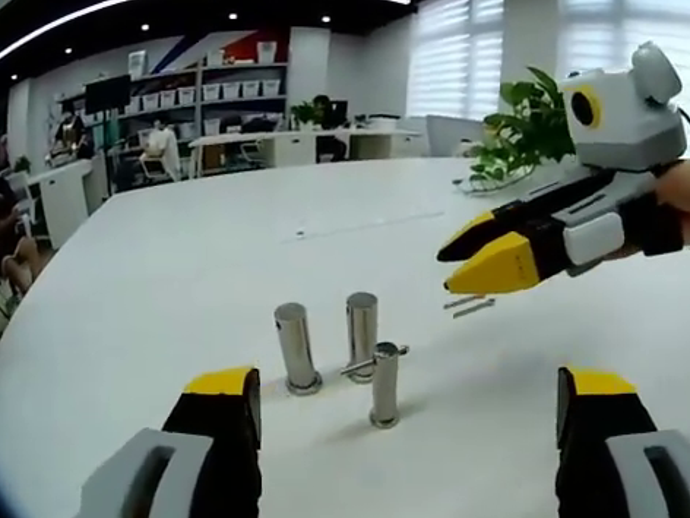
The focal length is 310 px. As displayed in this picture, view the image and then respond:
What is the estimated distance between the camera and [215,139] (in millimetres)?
3028

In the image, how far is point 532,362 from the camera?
8.18 inches

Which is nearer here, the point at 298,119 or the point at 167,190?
the point at 167,190

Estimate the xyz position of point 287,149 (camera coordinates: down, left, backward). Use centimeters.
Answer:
(-105.0, 59.6, -288.4)

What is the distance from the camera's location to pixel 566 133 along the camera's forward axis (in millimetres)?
558

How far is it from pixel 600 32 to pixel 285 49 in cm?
499.0

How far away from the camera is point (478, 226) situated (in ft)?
0.600

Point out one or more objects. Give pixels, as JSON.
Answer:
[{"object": "thin cross-piece", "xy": [351, 366]}]

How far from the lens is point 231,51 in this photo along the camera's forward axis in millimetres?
4366

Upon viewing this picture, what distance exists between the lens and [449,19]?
3043 millimetres

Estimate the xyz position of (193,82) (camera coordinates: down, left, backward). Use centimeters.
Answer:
(-288.1, 276.3, -423.8)

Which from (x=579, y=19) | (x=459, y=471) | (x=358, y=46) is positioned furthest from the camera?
(x=358, y=46)

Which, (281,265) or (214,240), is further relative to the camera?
(214,240)

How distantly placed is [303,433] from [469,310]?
0.638 ft

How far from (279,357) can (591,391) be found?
0.703ft

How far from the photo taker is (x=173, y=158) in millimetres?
3604

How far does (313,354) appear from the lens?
24.0 centimetres

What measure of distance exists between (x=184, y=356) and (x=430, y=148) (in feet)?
5.553
